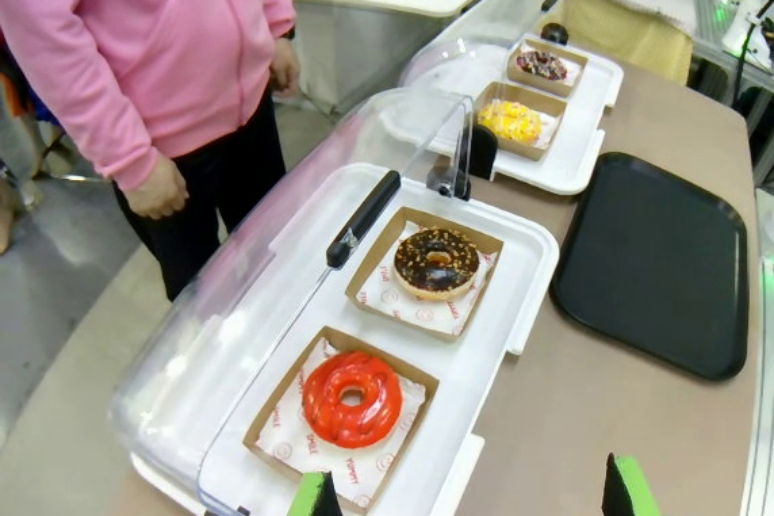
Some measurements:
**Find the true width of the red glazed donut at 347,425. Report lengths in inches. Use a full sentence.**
The red glazed donut at 347,425 has a width of 3.5 in.

